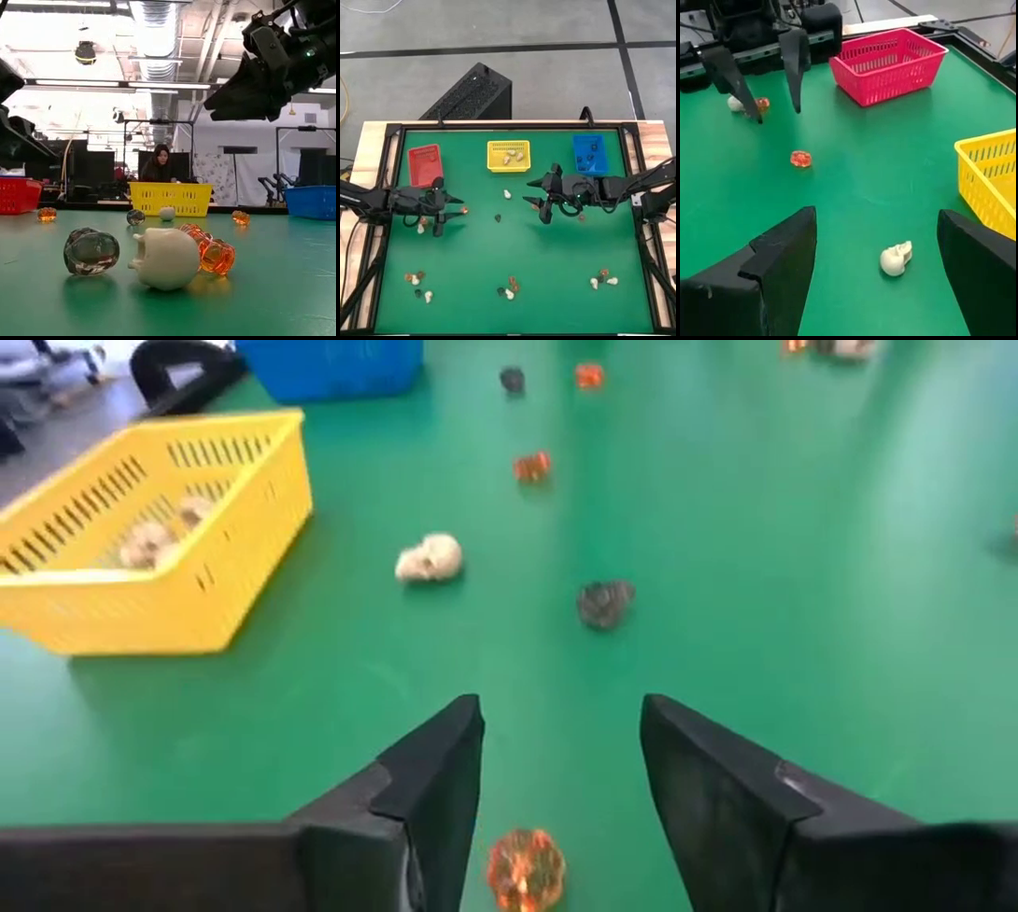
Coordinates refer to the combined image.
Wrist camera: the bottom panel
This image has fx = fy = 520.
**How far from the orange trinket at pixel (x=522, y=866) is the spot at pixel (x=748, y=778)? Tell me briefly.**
approx 0.114 m

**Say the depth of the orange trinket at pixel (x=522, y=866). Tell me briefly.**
Around 0.164 m.

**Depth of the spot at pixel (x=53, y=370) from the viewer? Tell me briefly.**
About 3.047 m from the camera.

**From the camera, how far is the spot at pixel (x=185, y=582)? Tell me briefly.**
Estimated at 0.211 m.

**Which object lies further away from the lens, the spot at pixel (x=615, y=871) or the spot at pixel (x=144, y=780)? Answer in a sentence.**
The spot at pixel (x=144, y=780) lies farther out.

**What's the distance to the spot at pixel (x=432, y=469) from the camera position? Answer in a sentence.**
That's 0.366 m.

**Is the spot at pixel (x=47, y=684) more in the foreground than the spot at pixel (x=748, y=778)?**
no

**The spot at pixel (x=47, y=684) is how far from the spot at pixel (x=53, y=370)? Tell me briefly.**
~4.086 m

